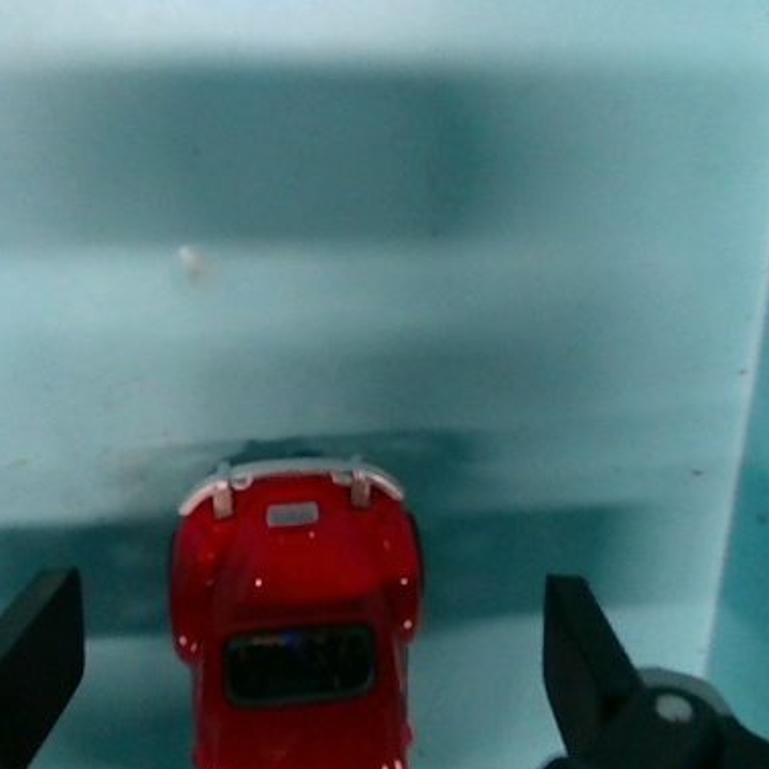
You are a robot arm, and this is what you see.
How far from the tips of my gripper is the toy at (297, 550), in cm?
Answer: 3.5cm
